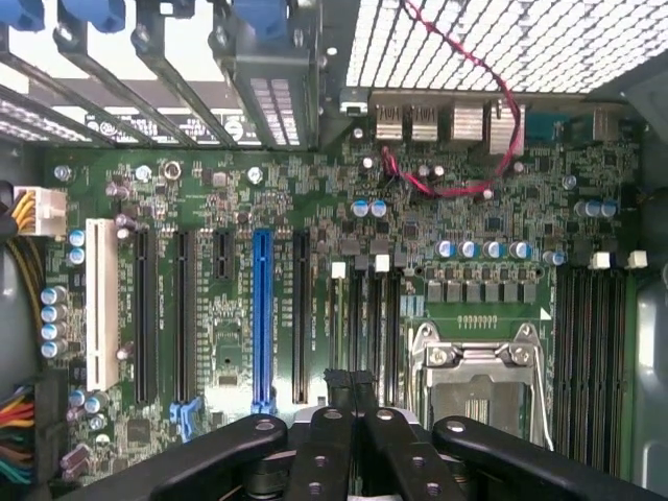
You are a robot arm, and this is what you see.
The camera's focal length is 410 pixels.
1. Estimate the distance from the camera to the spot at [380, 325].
8.7 inches
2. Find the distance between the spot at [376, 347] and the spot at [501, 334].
2.8 inches
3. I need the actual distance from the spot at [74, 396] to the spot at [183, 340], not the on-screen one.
2.4 inches
